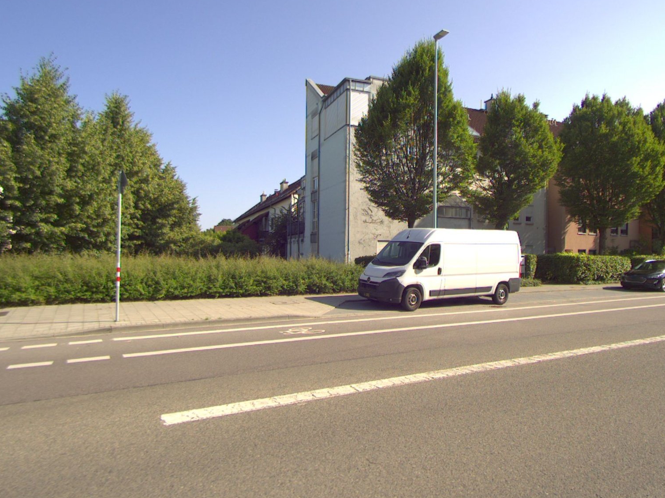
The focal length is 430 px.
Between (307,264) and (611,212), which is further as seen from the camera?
(611,212)

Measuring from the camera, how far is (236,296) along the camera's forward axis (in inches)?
548

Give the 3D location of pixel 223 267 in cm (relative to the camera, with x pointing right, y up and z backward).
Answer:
(-366, -60, -1460)

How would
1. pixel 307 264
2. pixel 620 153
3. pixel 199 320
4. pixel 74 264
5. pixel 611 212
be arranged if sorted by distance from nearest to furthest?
pixel 199 320 → pixel 74 264 → pixel 307 264 → pixel 620 153 → pixel 611 212

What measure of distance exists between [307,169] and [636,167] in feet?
64.3

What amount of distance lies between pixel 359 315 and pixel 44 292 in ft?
28.2

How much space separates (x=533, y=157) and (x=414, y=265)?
36.0ft

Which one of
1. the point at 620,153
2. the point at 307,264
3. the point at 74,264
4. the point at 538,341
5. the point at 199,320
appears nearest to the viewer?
the point at 538,341

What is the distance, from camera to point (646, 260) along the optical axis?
2714cm

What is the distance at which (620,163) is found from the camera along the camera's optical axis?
24.0 meters

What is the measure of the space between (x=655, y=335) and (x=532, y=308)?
459 centimetres

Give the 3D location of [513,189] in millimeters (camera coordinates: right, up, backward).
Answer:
(8629, 2746, -20703)

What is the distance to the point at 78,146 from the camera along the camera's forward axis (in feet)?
53.2

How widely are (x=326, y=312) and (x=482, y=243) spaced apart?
6.23 meters

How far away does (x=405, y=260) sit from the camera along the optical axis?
12949 mm

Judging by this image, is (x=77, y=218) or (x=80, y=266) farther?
(x=77, y=218)

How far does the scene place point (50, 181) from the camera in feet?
50.9

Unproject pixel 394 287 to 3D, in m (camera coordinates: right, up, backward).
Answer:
(1.80, -1.08, -12.65)

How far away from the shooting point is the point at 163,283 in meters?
13.2

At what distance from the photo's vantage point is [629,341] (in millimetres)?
7285

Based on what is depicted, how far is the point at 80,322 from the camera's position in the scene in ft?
30.3

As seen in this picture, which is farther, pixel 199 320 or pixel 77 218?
pixel 77 218

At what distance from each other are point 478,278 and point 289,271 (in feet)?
21.3
